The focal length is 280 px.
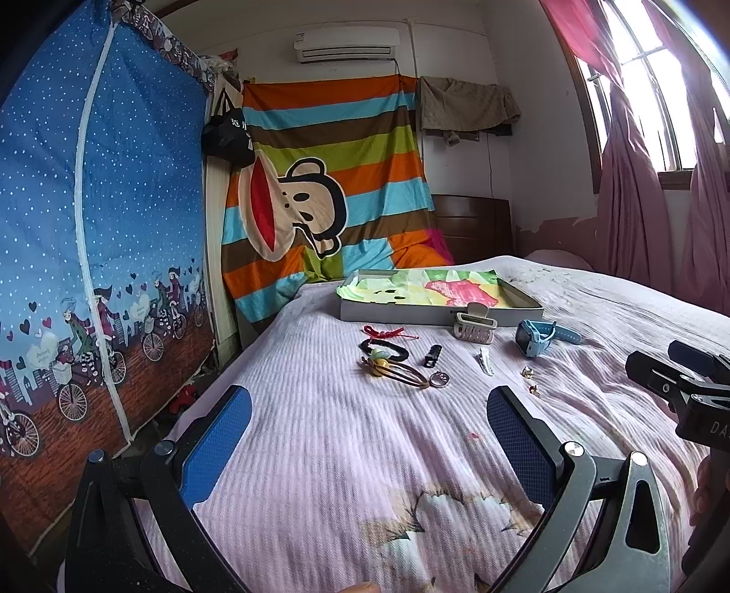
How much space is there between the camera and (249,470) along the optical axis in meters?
0.14

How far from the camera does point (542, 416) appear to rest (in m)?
0.19

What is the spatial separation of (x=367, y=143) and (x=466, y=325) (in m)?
1.69

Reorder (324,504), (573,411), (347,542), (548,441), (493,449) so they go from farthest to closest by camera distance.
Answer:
(573,411) → (493,449) → (324,504) → (347,542) → (548,441)

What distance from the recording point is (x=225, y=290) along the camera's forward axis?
138.3 cm

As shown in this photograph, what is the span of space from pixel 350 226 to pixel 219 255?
30.12 inches

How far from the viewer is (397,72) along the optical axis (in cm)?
156.9

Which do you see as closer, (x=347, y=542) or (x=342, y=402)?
(x=347, y=542)

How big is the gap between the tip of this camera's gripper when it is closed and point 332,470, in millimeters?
70

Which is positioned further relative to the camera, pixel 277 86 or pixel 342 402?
pixel 277 86

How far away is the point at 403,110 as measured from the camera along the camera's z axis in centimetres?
162.0

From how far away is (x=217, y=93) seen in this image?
1011mm

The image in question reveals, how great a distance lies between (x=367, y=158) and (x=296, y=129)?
516 millimetres

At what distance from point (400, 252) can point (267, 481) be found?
4.755 ft

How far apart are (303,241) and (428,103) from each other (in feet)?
4.42

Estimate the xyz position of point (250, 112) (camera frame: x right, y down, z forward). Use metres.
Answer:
(-0.749, -1.256, 1.367)

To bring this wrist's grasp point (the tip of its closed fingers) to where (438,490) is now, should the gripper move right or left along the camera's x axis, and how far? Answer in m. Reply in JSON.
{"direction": "right", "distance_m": 0.044}

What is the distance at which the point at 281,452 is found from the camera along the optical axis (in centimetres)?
15.9

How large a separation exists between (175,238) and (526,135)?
2188 mm

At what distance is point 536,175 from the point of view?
149.0 cm

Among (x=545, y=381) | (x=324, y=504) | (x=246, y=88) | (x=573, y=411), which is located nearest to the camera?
(x=324, y=504)

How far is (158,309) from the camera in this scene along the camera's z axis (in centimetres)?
71.6

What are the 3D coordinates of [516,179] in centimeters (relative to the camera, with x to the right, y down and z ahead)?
(112.4, -96.1, 173.0)

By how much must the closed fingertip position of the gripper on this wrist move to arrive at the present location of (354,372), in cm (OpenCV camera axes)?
(-1.2, 3.1, 14.4)

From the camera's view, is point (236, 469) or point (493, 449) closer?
point (236, 469)

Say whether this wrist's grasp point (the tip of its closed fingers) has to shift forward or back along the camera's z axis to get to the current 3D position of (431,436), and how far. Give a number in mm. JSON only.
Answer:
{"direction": "forward", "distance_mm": 57}

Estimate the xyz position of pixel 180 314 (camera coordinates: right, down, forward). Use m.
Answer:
(-0.678, 0.026, 0.862)
